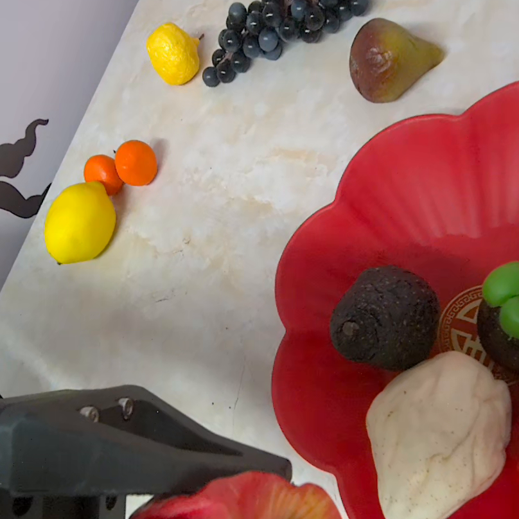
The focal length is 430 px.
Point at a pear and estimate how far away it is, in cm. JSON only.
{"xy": [394, 58], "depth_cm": 30.8}
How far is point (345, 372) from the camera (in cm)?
28.5
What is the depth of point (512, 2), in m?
0.315
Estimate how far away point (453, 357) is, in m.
0.227
